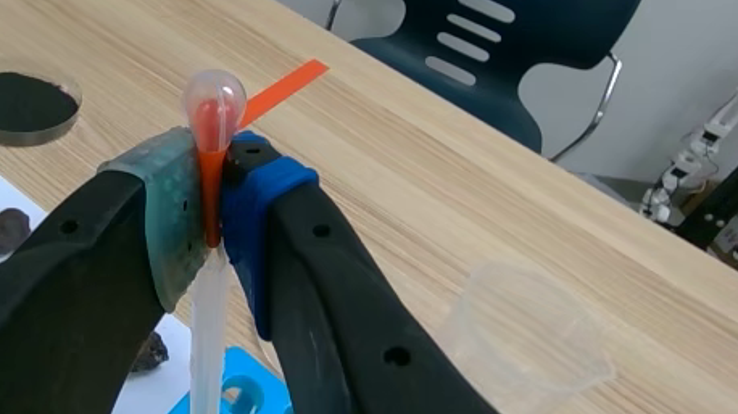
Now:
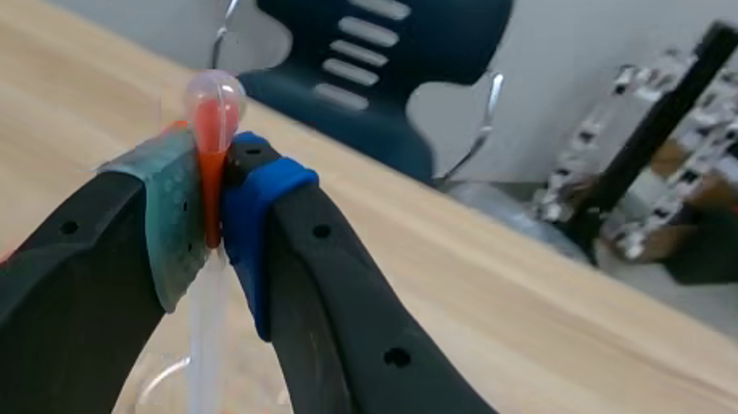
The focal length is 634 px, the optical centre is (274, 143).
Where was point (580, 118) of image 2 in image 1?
[705, 118]
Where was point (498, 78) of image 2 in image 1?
[618, 65]
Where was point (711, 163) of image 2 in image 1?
out of view
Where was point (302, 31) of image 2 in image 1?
[416, 2]
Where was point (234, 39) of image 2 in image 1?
[350, 5]
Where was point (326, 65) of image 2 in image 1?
[439, 37]
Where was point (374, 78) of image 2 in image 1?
[485, 55]
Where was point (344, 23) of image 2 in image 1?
out of view
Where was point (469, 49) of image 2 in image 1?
[592, 31]
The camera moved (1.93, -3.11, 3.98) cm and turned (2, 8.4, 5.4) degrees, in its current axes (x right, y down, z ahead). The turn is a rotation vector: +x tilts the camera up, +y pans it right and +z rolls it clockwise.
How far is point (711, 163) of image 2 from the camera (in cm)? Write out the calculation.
Match in image 1: out of view, so can't triangulate
Depth by eye ≈ 177.8 cm
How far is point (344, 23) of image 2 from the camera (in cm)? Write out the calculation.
Match in image 1: out of view, so can't triangulate
Depth by eye ≈ 121.0 cm
